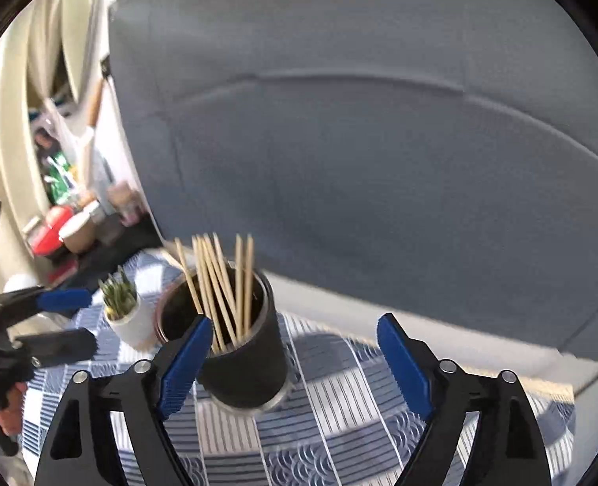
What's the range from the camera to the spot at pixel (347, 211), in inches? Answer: 10.8 inches
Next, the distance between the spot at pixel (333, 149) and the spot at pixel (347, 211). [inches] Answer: 2.9 inches
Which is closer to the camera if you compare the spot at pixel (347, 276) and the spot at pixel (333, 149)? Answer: the spot at pixel (333, 149)
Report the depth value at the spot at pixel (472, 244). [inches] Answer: 8.6 inches
